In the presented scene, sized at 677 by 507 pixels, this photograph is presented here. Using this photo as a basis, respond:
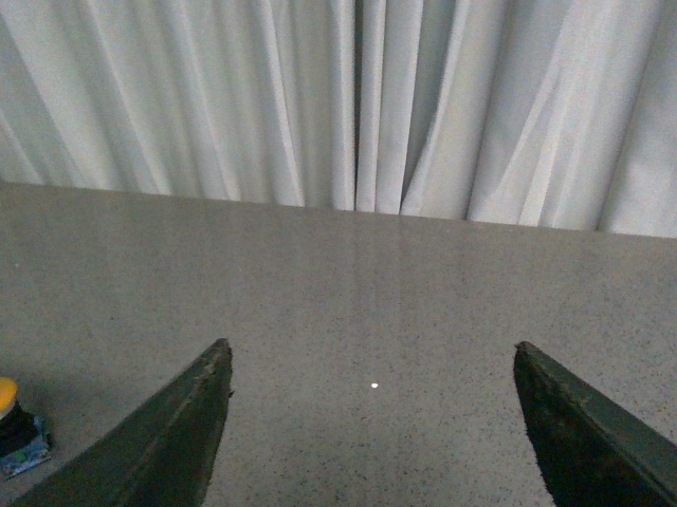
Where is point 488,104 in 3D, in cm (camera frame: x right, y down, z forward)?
(19.5, -20.2, 54.7)

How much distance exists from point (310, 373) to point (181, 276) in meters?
0.24

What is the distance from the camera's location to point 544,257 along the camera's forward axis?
0.56 metres

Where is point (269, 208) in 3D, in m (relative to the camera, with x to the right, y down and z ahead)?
(-0.117, -0.084, 0.711)

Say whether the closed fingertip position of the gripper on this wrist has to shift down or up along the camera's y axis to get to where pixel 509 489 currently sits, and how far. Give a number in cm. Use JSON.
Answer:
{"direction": "down", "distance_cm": 14.3}

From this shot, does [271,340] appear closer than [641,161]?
Yes

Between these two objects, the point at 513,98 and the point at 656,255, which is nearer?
the point at 513,98

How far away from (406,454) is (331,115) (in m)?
0.45

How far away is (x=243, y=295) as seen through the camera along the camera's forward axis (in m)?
0.50

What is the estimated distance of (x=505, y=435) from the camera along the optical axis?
334 millimetres

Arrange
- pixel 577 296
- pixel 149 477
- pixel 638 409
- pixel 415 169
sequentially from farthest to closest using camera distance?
1. pixel 415 169
2. pixel 577 296
3. pixel 638 409
4. pixel 149 477

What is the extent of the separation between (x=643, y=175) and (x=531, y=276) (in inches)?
8.06

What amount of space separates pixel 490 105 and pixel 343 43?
0.670 feet

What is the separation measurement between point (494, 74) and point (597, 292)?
0.29 m

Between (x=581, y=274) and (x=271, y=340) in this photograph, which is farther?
(x=581, y=274)

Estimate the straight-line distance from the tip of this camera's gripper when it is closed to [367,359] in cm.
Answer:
31.9

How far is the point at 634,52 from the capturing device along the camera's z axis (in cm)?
48.5

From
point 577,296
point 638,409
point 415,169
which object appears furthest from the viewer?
point 415,169

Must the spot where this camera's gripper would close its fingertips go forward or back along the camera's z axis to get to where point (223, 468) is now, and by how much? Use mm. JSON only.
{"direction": "forward", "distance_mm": 216}

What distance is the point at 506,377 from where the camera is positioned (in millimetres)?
384

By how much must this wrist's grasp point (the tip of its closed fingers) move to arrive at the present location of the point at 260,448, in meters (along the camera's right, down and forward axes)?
(-0.069, 0.127, 0.230)

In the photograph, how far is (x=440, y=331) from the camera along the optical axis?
441 millimetres

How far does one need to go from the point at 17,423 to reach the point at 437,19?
0.58 m

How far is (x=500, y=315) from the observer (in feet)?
1.51

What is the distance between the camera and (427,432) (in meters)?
0.34

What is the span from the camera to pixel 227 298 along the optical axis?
50.0cm

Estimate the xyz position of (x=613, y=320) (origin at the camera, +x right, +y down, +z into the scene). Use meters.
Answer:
(0.293, 0.067, 0.447)
